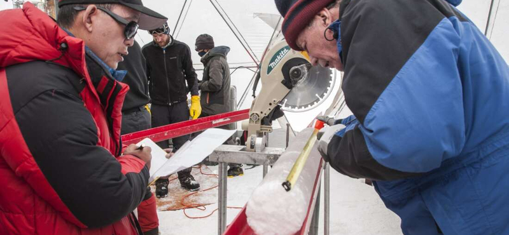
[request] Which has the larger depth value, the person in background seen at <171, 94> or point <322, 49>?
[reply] the person in background seen at <171, 94>
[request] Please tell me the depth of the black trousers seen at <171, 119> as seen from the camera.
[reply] 435.2 centimeters
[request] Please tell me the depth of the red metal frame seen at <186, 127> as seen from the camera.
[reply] 348.4 centimeters
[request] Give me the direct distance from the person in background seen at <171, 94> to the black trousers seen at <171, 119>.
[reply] 26.3 centimeters
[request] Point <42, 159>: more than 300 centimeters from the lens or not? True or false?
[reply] false
